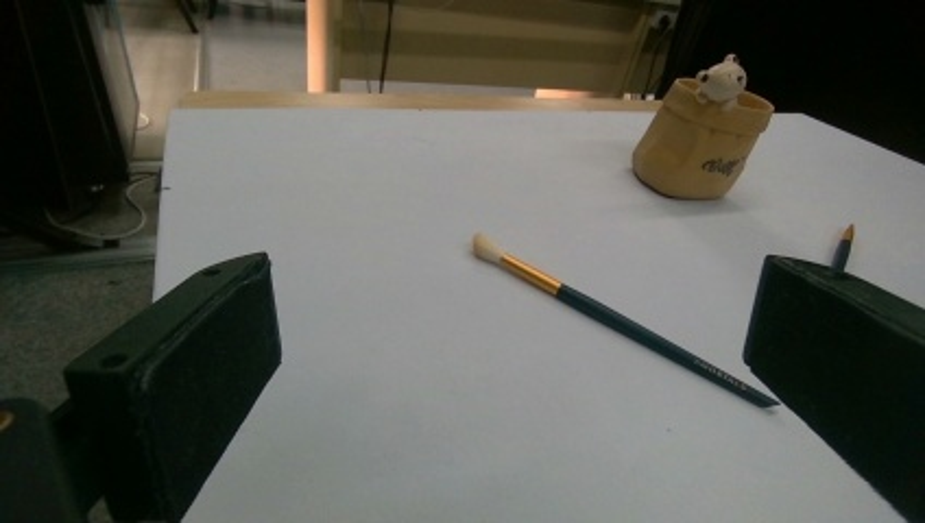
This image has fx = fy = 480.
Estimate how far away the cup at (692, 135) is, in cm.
36.7
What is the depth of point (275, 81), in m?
2.37
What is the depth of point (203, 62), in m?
2.42
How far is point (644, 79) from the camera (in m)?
1.98
